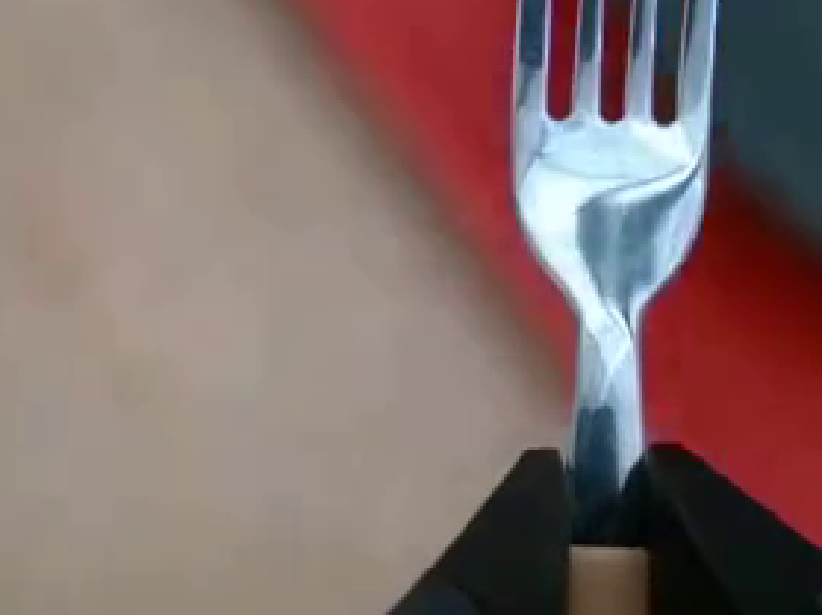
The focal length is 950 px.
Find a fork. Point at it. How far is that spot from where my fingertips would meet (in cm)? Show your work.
Where the fingertips would meet: pixel (588, 485), depth ≈ 10.9 cm
Fork: pixel (605, 172), depth ≈ 11.3 cm
Forward = object depth - fingertip depth = 11.3 - 10.9 = 0.4 cm
Right of the fingertips ≈ 0.2 cm
Down from the fingertips ≈ -3.7 cm
Total distance = √(forward² + right² + down²) = √(0.4² + 0.2² + (-3.7)²) = 3.7 cm
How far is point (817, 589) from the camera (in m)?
0.070
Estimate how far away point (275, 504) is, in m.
0.214
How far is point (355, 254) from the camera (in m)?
0.233
